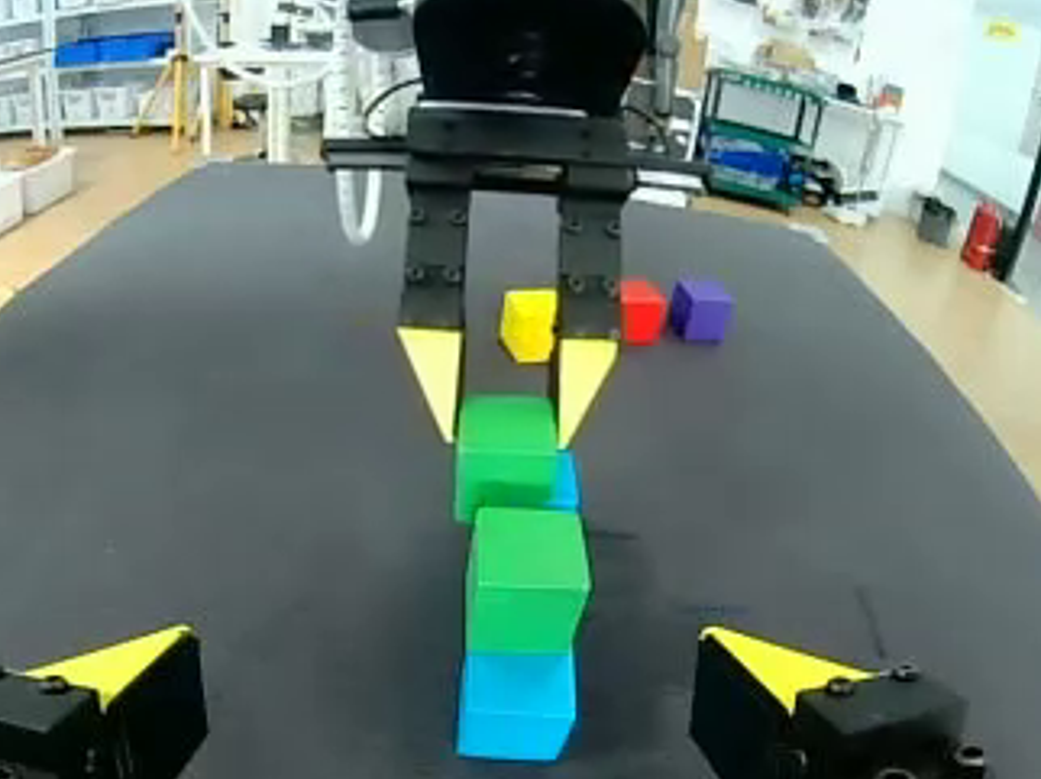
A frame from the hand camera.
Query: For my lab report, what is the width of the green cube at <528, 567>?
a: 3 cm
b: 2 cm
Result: a: 3 cm
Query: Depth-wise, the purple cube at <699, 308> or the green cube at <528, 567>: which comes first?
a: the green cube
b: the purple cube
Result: a: the green cube
